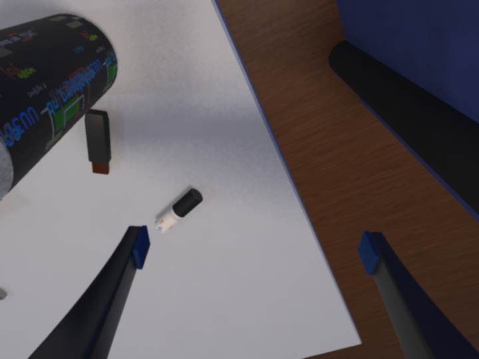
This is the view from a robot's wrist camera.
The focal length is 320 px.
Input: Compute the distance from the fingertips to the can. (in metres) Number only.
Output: 0.114
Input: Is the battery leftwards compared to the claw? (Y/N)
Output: Y
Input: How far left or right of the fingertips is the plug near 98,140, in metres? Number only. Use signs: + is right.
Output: -0.114
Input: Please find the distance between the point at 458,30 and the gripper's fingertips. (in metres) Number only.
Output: 0.386
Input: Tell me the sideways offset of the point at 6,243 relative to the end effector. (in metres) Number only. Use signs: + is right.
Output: -0.233
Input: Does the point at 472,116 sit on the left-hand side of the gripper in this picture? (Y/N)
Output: N
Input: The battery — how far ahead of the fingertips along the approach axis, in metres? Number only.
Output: 0.093
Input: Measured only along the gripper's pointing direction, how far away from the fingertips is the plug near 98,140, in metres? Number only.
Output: 0.096
